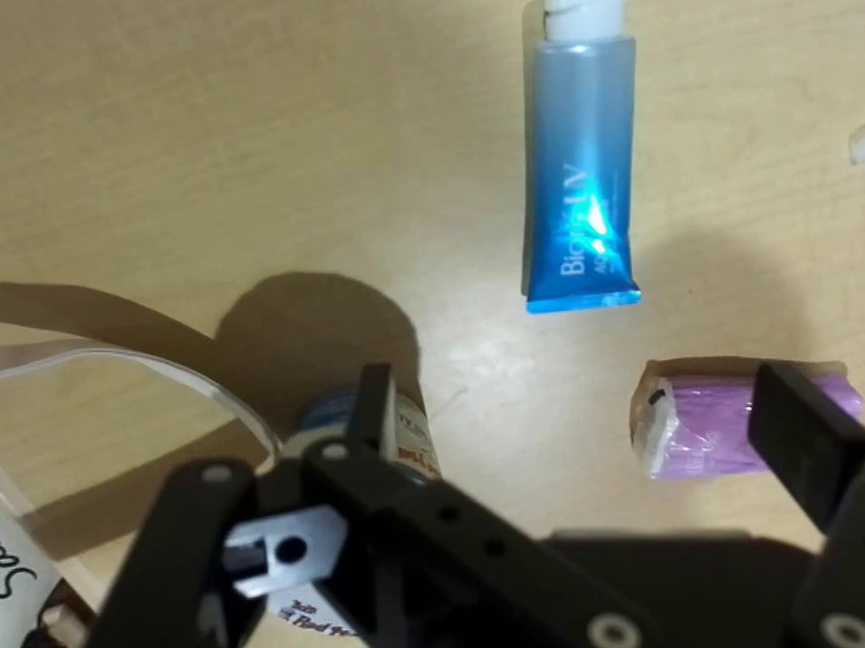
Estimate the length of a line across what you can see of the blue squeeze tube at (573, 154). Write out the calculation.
Physical size ≈ 4.2 cm
Endpoints: (533, 154), (630, 154)
Apparent size = 630 − 533 = 97 px
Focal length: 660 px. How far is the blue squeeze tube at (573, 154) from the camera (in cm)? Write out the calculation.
Distance = focal length × physical size ÷ apparent size = 660 × 4.2 ÷ 97 = 28.6 cm
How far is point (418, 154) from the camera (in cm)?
29.8
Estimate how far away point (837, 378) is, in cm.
37.2
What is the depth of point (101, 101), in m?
0.27
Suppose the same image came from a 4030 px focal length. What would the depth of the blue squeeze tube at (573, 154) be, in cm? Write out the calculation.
Distance = focal length × physical size ÷ apparent size = 4030 × 4.2 ÷ 97 = 174.5 cm
